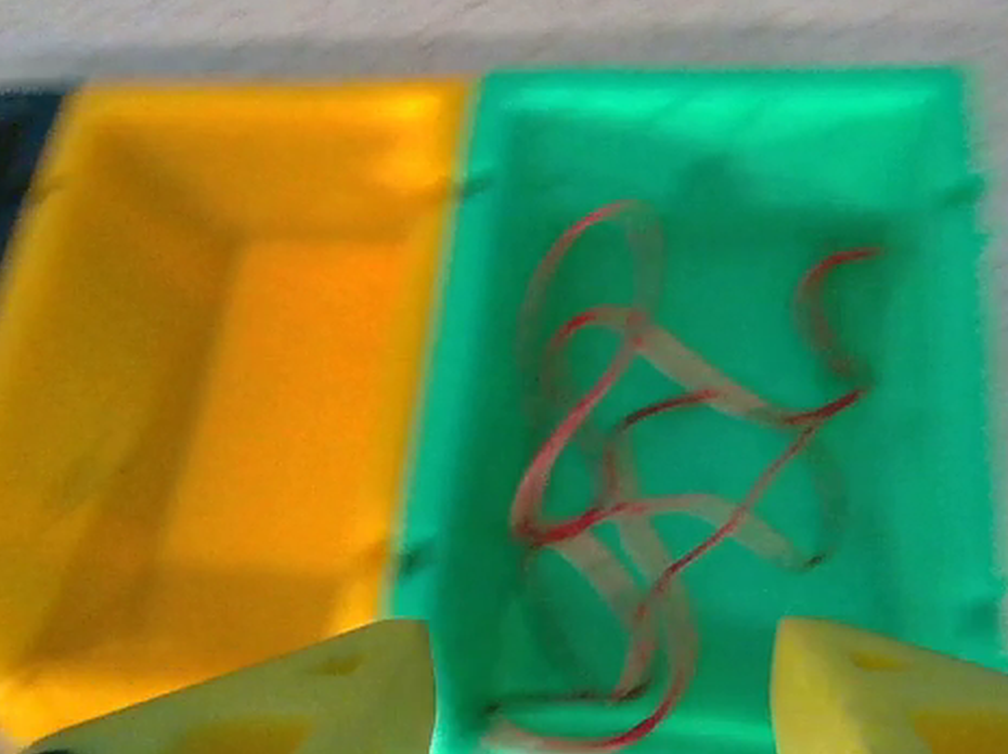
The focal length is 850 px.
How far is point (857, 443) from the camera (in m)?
0.244
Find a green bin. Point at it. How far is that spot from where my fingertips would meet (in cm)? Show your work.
Where the fingertips would meet: pixel (601, 661), depth ≈ 9.3 cm
Green bin: pixel (933, 250), depth ≈ 18.3 cm
Ahead = object depth − fingertip depth = 18.3 − 9.3 = 9.0 cm
Right of the fingertips ≈ 7.3 cm
Down from the fingertips ≈ -5.5 cm
Distance = √(ahead² + right² + down²) = √(9.0² + 7.3² + (-5.5)²) = 12.8 cm
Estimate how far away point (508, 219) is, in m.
0.216
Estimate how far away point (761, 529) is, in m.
0.241
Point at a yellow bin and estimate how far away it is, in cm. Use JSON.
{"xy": [220, 384], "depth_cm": 28.5}
